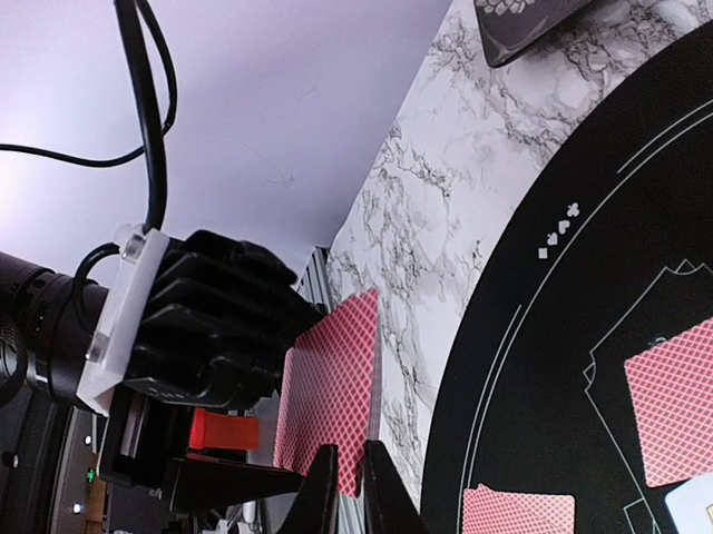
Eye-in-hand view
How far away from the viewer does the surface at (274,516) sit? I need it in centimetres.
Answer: 56.9
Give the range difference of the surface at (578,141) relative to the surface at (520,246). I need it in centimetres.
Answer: -3.5
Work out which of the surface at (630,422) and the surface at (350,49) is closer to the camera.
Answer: surface at (630,422)
